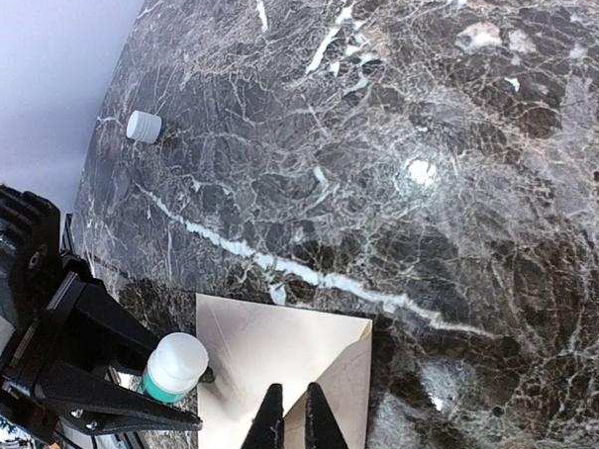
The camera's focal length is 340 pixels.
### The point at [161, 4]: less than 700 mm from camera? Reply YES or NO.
YES

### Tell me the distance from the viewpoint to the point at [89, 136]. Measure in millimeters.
458

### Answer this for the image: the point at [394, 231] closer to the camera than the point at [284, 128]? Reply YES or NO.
YES

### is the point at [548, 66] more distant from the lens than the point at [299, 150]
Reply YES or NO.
NO

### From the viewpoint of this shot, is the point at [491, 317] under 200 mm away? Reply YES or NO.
YES

